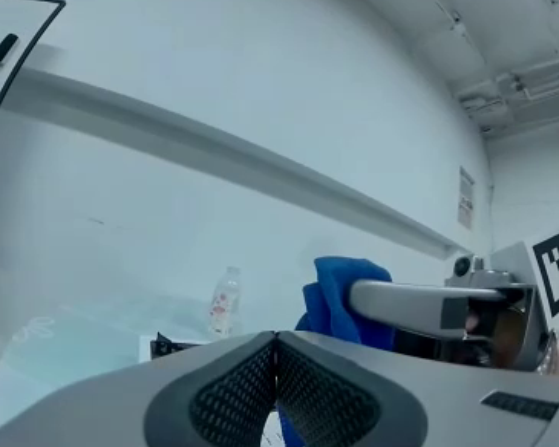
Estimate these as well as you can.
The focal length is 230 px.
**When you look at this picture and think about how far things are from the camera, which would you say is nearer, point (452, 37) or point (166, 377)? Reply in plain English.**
That's point (166, 377).

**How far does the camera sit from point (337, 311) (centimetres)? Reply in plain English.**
The depth is 13.6 centimetres.

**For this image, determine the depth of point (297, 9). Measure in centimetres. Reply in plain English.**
I'd estimate 104.9 centimetres.

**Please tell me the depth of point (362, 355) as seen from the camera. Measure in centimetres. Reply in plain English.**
Estimated at 8.2 centimetres.

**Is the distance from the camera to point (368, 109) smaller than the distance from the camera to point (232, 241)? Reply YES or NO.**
NO

